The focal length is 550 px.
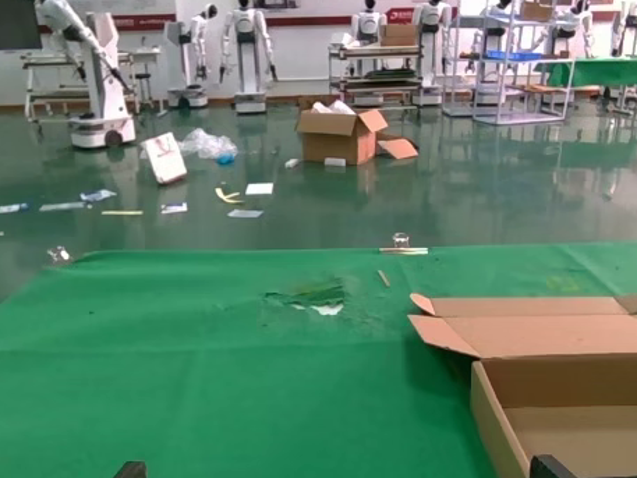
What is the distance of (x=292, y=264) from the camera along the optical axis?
2.541 feet

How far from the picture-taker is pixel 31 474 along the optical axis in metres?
0.409

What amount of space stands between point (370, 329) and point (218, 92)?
5.777 m

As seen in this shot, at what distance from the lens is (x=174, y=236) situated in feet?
9.589

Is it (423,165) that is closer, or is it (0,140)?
(423,165)

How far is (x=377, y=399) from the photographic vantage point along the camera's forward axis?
1.605 feet

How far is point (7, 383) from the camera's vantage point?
0.517 meters

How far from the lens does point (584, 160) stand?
4062 mm

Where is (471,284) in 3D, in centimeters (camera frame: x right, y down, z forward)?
(20.2, 6.1, 71.9)

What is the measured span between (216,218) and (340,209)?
2.375ft

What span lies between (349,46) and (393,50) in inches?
16.88

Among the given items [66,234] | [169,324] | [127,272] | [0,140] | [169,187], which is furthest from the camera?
[0,140]

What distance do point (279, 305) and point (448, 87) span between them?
548.4 centimetres

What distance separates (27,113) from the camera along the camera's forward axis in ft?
18.408

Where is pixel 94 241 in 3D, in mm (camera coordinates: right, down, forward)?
(-1170, 15, 2846)

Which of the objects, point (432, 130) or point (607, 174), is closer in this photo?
point (607, 174)

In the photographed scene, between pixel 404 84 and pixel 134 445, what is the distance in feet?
17.584

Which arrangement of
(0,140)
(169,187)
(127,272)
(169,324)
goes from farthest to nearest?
1. (0,140)
2. (169,187)
3. (127,272)
4. (169,324)

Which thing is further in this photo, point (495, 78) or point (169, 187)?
point (495, 78)

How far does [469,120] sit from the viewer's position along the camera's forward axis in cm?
540.2

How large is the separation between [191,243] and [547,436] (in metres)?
2.545

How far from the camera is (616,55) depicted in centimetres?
534.2

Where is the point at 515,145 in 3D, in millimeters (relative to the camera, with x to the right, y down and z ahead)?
(1632, -775, 4540)
